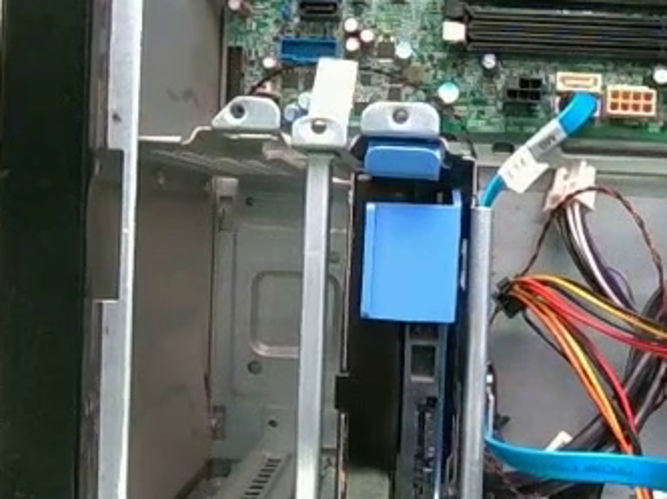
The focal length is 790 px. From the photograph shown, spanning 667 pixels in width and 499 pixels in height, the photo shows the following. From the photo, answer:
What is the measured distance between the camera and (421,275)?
0.18 m

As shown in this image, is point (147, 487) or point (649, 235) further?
point (649, 235)

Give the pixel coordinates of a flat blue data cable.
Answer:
[611,471]

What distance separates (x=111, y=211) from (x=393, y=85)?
6.55 inches

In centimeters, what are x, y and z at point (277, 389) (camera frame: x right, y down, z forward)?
(-2.3, 5.9, 34.0)

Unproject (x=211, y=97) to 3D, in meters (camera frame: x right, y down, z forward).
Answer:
(-0.047, -0.060, 0.316)

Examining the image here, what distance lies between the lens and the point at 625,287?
28.6cm

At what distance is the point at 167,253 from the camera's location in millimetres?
276

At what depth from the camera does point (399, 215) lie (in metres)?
0.18

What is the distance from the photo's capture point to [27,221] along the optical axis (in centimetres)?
17.0

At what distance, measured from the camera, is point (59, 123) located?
16.8 cm

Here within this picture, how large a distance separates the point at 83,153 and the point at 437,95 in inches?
6.89

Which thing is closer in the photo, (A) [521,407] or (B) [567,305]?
(B) [567,305]

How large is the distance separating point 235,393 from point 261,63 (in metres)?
0.14

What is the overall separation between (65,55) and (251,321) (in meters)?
0.19

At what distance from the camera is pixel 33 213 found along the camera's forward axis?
16.9 cm

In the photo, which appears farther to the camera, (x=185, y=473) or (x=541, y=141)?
(x=185, y=473)

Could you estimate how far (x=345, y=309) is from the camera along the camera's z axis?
0.597 ft

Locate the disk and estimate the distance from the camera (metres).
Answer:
[407,261], 0.176 metres
